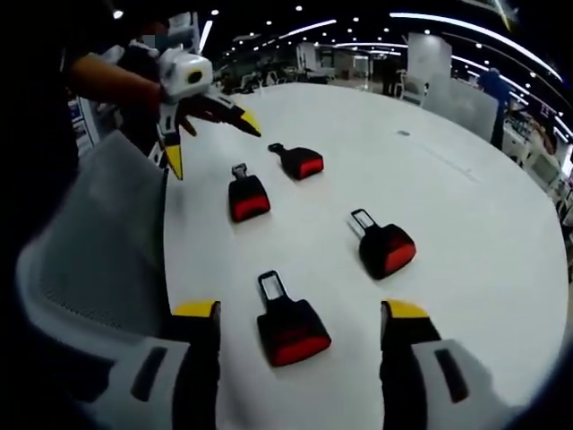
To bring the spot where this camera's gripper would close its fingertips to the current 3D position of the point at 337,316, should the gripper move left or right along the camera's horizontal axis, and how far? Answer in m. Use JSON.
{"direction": "right", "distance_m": 0.035}

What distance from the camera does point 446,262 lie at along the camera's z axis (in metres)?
0.167

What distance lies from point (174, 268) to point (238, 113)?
0.240 m

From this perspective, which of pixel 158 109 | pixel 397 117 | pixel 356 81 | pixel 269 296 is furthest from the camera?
pixel 356 81

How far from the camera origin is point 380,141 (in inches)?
15.55

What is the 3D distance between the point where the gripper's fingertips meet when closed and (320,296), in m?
0.049

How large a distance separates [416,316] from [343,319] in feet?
0.290

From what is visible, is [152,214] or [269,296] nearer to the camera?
[269,296]

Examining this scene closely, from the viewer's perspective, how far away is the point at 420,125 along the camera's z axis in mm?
508

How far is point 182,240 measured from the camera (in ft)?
0.763

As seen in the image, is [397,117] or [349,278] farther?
[397,117]

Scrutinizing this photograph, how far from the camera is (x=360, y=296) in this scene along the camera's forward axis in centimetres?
16.3

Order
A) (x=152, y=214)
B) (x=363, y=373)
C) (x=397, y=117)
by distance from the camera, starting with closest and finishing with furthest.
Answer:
(x=363, y=373)
(x=152, y=214)
(x=397, y=117)

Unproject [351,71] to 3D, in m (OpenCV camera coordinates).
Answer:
(1.842, -4.712, 4.461)

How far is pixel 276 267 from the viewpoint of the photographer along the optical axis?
19.5cm

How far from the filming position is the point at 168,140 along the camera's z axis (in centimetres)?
19.8

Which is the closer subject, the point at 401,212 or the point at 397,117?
the point at 401,212

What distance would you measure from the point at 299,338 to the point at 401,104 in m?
1.122

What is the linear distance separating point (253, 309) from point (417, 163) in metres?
0.390

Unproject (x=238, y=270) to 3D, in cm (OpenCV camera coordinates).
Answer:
(-6.0, 5.7, 19.5)

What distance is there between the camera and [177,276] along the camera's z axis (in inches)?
7.56

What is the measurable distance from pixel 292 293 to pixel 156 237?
261 mm

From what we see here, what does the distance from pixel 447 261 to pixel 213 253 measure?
0.287 m

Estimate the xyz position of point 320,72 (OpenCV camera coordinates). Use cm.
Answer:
(84.3, -468.7, 466.1)

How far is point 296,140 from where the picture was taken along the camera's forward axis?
1.364ft

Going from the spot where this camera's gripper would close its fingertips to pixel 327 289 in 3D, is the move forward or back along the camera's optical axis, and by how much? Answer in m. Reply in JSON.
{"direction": "forward", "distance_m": 0.046}

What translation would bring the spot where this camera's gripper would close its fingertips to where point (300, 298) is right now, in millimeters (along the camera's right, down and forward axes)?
(2, 14, 43)
